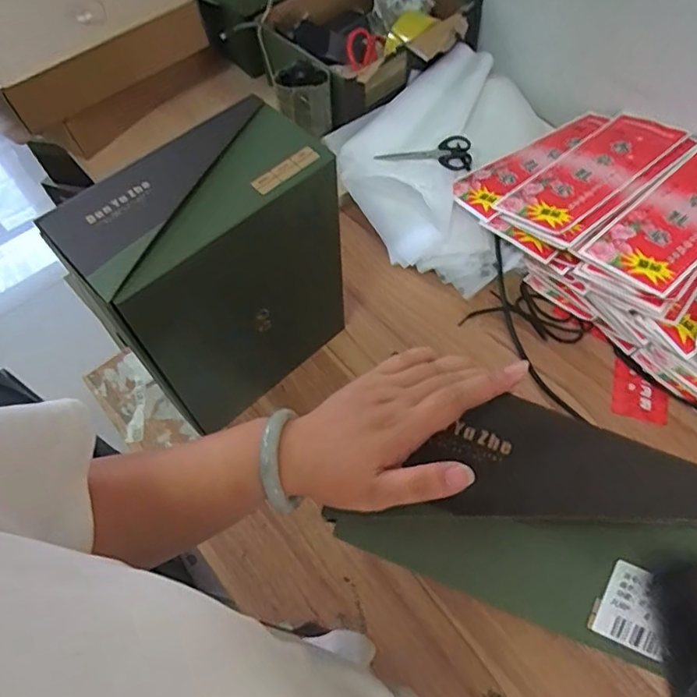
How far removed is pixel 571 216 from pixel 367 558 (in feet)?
1.741

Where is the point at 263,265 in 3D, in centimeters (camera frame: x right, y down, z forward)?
(-8.7, -8.5, 55.7)

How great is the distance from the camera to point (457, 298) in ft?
2.711

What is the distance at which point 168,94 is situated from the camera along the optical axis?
3.534 feet

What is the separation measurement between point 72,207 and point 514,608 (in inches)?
19.18

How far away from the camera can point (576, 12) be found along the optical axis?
3.318 ft

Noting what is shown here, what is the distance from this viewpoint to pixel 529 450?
35.2 cm

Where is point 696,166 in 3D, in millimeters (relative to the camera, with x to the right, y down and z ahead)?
(497, -260, 782)

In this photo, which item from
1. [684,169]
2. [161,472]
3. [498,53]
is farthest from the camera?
[498,53]

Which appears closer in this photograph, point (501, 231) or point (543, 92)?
point (501, 231)

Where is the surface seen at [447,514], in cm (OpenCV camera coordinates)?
(6.1, 10.3, 33.9)

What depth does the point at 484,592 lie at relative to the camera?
34.4 centimetres

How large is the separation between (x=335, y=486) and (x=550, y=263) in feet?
1.869

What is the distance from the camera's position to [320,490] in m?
0.336

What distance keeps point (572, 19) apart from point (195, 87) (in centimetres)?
73.3

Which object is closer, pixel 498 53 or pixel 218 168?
pixel 218 168

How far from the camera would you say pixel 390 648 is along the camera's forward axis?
0.608 m

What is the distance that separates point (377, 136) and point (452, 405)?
28.30 inches

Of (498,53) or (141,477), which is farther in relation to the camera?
(498,53)

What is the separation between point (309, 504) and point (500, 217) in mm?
488

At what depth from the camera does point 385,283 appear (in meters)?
0.850

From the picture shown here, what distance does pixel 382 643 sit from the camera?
612 millimetres

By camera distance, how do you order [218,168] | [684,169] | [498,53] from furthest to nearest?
[498,53] > [684,169] > [218,168]
